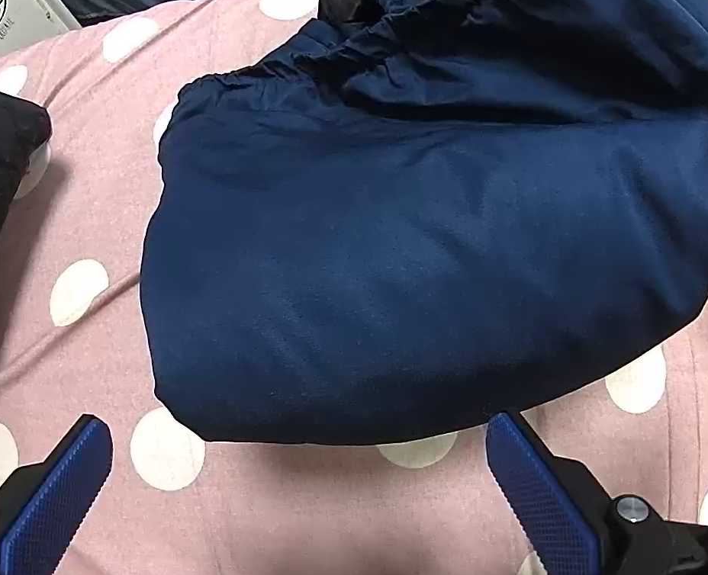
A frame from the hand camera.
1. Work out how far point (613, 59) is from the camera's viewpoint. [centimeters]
Somewhere near 18 centimeters.
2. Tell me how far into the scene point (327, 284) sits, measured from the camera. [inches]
Around 7 inches.
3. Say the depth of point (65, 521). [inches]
Roughly 3 inches.
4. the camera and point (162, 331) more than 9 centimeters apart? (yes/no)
yes
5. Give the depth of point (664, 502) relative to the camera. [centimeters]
28 centimeters.
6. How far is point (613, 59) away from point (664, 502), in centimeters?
Around 32 centimeters, point to point.
